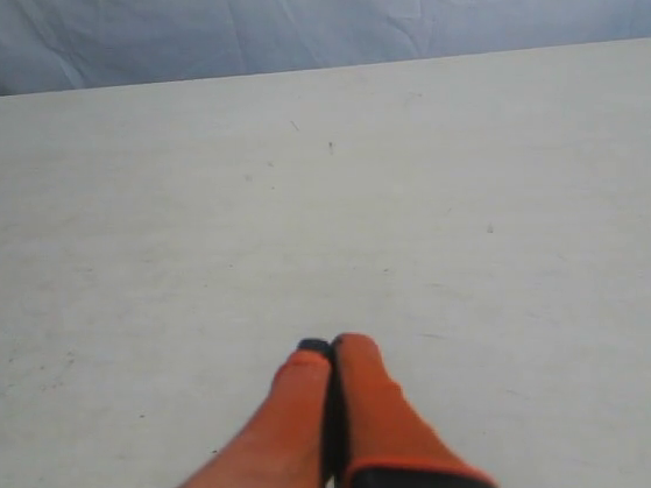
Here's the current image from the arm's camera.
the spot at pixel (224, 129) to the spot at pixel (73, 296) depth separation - 16.9 cm.
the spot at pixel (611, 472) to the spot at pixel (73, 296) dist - 33.7 cm.
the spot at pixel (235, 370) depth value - 32.9 cm.
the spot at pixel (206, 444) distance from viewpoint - 29.6 cm.
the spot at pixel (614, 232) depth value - 37.4 cm.
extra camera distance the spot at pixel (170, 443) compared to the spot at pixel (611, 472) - 4.4 cm.
